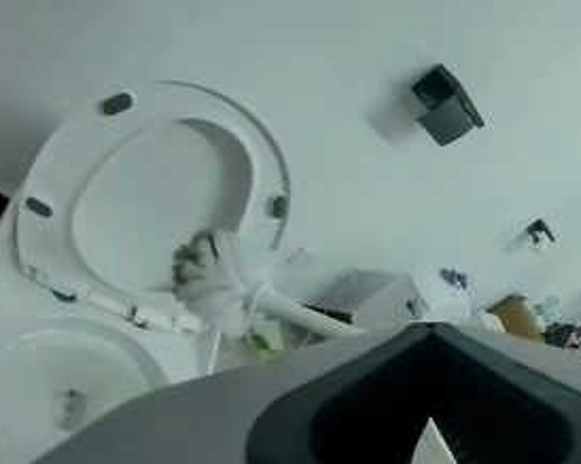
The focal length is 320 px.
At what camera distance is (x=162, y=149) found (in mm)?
468

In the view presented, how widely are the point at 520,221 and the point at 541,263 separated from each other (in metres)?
0.71

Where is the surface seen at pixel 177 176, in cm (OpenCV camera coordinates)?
(-17.0, -7.7, 50.1)

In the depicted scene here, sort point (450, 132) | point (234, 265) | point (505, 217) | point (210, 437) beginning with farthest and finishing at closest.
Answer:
point (505, 217), point (450, 132), point (234, 265), point (210, 437)

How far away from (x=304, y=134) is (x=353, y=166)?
0.593 feet

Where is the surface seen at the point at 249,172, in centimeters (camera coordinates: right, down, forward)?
(-6.2, -8.5, 48.8)

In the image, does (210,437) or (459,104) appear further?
(459,104)

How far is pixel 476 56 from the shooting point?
24.98 inches

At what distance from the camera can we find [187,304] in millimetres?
283

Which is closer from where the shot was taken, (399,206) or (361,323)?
(399,206)

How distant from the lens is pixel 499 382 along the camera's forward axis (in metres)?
0.07

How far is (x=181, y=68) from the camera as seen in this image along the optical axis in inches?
25.50

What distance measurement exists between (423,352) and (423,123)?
706mm

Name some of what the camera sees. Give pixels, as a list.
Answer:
- bowl (22, 342)

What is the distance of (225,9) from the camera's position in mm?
563

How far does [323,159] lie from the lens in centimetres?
86.3

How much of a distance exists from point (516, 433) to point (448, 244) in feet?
4.43

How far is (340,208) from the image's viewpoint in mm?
1019
